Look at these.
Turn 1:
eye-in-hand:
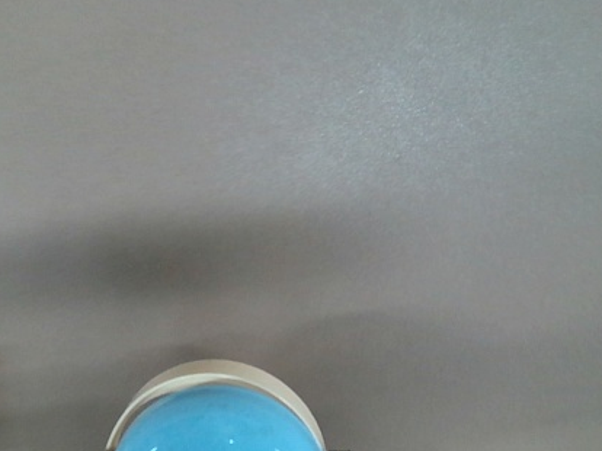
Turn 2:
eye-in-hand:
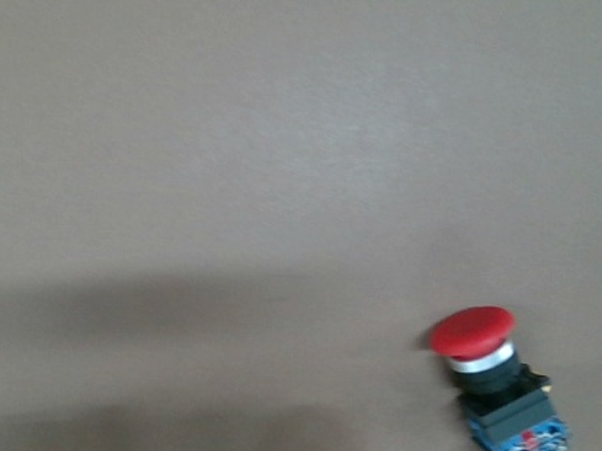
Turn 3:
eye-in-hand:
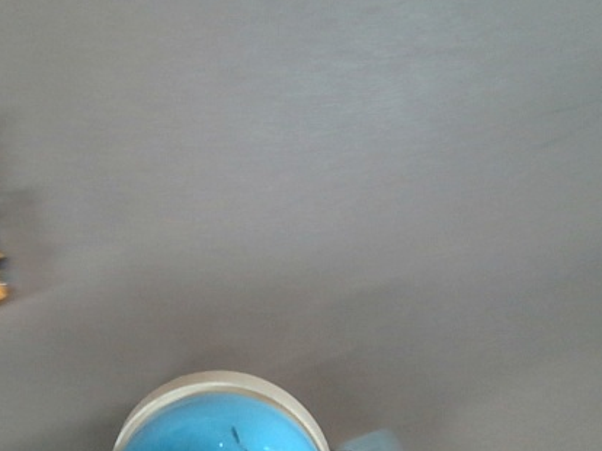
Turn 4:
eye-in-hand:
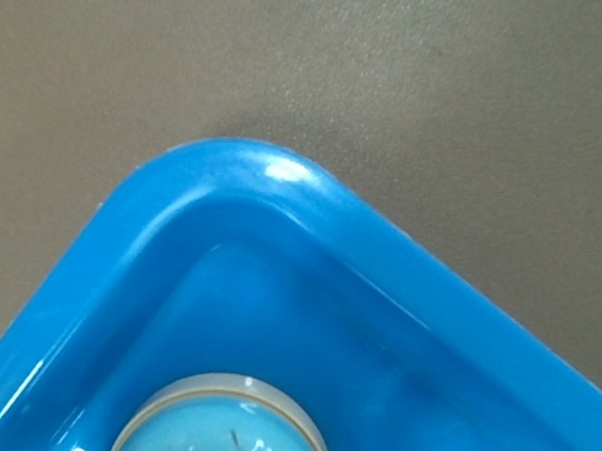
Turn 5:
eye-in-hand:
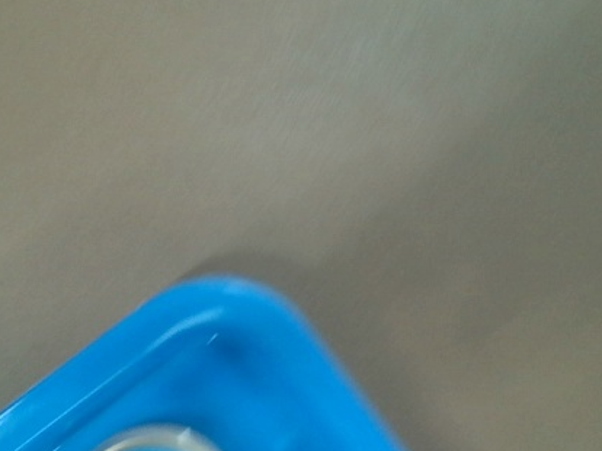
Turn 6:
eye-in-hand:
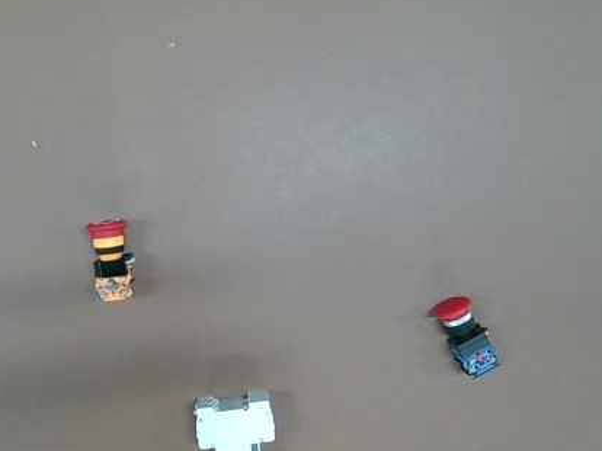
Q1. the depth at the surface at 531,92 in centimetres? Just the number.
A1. 59.9

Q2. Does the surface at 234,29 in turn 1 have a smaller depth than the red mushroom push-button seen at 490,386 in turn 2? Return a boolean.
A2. true

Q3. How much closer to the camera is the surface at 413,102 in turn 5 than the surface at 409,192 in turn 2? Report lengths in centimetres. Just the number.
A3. 4.6

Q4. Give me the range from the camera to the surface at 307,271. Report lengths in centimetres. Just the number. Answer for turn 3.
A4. 24.1

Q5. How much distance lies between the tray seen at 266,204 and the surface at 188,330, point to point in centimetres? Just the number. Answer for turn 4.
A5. 5.0

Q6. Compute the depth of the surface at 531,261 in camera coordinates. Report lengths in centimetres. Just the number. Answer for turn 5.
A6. 24.0

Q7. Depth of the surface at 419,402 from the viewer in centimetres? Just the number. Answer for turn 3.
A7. 24.8

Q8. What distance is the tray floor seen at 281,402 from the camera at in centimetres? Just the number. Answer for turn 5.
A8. 21.4

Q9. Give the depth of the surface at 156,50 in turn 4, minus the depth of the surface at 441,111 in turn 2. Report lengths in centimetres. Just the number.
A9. -11.6

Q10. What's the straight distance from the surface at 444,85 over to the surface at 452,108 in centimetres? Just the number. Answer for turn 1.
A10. 0.9

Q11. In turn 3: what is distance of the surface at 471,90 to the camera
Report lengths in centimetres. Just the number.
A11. 24.3

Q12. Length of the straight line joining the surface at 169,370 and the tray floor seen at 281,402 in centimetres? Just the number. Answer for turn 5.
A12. 4.5

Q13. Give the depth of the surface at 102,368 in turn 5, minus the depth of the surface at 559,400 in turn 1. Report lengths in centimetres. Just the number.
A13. -4.3

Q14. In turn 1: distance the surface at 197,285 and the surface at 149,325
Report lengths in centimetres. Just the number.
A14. 2.4

